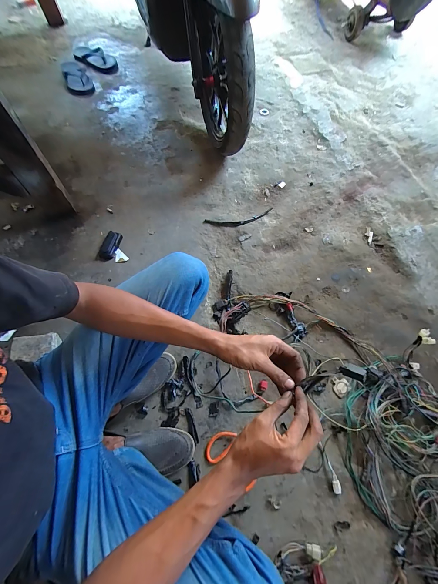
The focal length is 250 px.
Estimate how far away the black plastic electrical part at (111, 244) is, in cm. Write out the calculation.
Opposite edges: (117, 232), (103, 260)
True size: about 11.4 cm
Apparent size = sqrt((117 - 103)^2 + (260 - 232)^2) = 31 px
Distance = focal length * true size / apparent size = 250 * 11.4 / 31 = 91.9 cm
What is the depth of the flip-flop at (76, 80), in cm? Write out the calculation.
Opposite edges: (72, 61), (83, 96)
True size: about 18.9 cm
Apparent size = sqrt((83 - 72)^2 + (96 - 61)^2) = 37 px
Distance = focal length * true size / apparent size = 250 * 18.9 / 37 = 127.7 cm
